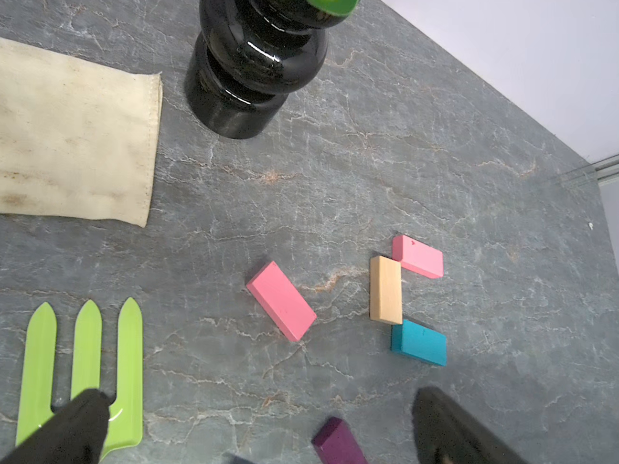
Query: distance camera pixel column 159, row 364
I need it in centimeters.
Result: Roughly 21.8 centimeters from the viewpoint.
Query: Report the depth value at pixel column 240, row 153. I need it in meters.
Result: It's 0.300 meters away.
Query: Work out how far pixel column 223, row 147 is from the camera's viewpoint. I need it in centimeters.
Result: Roughly 29.2 centimeters from the viewpoint.
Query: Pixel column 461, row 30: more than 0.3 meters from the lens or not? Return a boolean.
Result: True
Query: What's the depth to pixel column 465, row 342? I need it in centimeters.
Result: The camera is 40.6 centimeters from pixel column 465, row 342.
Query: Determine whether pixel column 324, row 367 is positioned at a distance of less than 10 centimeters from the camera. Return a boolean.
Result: False
